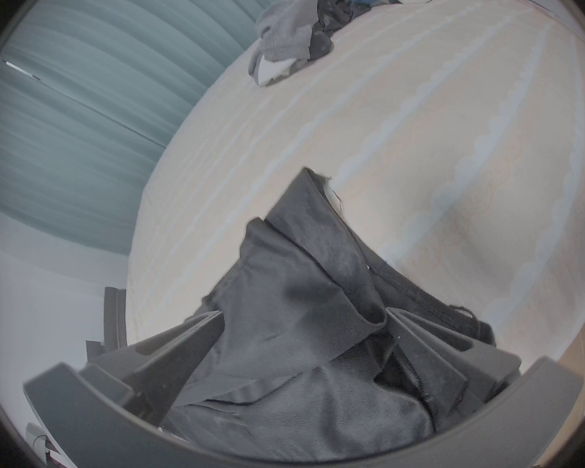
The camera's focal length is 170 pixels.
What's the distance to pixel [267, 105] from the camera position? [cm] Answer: 25.2 cm.
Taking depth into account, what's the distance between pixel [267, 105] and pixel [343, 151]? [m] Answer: 0.197 m.
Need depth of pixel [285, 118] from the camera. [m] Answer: 0.212 m.
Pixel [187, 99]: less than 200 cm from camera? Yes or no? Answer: Yes.
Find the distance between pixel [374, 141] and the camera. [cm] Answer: 13.2 cm.
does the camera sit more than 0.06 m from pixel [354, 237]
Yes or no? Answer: Yes.
